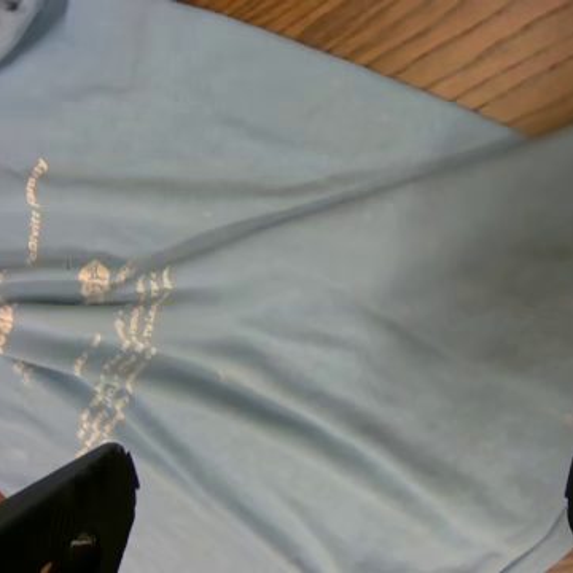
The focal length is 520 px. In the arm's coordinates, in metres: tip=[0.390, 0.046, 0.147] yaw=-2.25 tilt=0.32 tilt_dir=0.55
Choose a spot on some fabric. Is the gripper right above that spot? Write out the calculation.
Fabric: pixel (218, 260)
Where the gripper would land: (454, 258)
Offset right in the picture ≈ -0.125 m
Offset up in the picture ≈ -0.012 m
Picture right, in the arm's axes = (cos(yaw), sin(yaw)) = (cos(-2.25), sin(-2.25)) = (-0.628, -0.778)
Picture up, in the arm's axes = (-sin(yaw), cos(yaw)) = (0.778, -0.628)
Move = offset right * picture right + offset up * picture up = -0.125 * (-0.628, -0.778) + (-0.012) * (0.778, -0.628) = (0.069, 0.105) m
Goal = tip + move = (0.390, 0.046) + (0.069, 0.105) = (0.459, 0.151) m
Distance to move = sqrt(0.069^2 + 0.105^2) = 0.126 m
Lined up (within 0.02 m)? 0.126 >= 0.02, so no
